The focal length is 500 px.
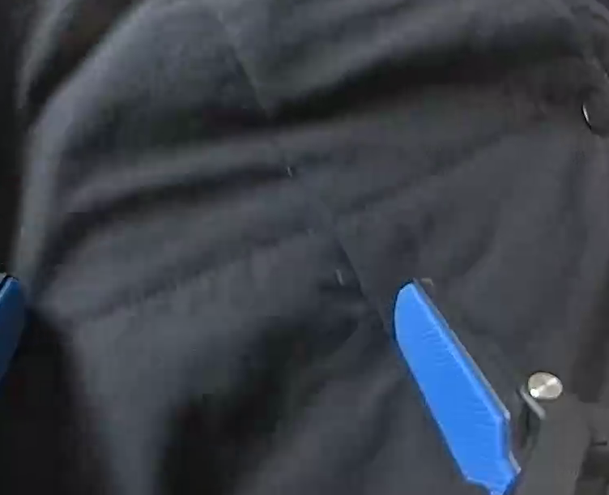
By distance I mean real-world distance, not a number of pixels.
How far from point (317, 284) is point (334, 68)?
74mm

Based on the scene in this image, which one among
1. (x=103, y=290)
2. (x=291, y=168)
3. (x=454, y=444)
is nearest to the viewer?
(x=454, y=444)

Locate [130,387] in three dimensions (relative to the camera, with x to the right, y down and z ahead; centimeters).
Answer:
(-3.5, 3.1, 10.0)

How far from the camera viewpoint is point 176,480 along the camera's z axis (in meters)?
0.096

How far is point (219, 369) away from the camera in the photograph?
10.8 cm

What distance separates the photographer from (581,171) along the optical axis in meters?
0.166

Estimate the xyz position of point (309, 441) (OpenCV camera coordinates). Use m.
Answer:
(0.003, 0.045, 0.111)

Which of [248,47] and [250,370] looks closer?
[250,370]

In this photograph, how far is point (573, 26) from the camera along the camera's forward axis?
210 mm

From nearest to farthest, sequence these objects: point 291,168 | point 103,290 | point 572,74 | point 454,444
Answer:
point 454,444 → point 103,290 → point 291,168 → point 572,74

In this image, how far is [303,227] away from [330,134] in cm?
3.2

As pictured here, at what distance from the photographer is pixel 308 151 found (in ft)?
0.466

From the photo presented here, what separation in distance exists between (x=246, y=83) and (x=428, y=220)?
0.068 metres

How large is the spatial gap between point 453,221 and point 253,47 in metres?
0.083

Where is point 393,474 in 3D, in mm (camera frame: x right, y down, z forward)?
(23, 54, 110)

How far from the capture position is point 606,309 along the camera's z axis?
0.140 meters

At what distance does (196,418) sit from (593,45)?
0.818 feet

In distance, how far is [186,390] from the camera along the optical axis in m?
0.103

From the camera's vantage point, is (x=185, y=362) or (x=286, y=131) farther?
(x=286, y=131)

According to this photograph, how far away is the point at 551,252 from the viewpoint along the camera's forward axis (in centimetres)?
14.9

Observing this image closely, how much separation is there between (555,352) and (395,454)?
0.184 ft

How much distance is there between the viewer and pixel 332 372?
4.63 inches

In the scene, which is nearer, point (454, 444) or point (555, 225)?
point (454, 444)
